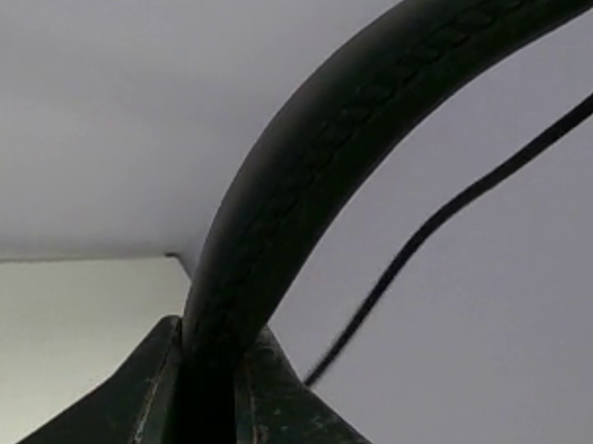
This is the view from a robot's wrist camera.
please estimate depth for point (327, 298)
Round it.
1.01 meters.

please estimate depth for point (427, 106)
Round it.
0.11 meters.

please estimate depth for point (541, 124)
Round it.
0.87 meters.

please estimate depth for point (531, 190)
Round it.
0.88 meters.

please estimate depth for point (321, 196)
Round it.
0.11 meters.

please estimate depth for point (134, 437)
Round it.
0.08 meters.

